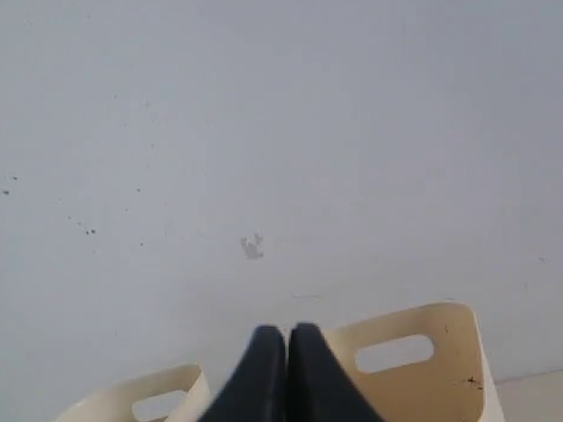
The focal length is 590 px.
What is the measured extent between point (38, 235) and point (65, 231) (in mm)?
42

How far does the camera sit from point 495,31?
0.573 meters

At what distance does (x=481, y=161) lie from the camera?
608 millimetres

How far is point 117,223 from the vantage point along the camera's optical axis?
74.9 cm

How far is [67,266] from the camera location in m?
0.787

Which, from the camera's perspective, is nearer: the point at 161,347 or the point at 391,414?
the point at 391,414

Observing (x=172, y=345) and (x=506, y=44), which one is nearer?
(x=506, y=44)

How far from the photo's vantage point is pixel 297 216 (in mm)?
682

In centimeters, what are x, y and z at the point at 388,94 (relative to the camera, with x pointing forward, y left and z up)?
(61.6, -11.2, 12.2)

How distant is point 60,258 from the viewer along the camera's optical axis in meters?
0.787

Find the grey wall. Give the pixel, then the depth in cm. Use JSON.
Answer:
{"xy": [270, 126], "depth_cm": 66.1}

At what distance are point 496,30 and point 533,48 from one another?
0.128ft

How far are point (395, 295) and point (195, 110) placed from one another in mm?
314

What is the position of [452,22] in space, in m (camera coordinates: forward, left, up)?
(0.581, -0.169, 0.187)

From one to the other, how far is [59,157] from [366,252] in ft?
1.318

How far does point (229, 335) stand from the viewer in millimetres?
750

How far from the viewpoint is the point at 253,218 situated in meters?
0.698
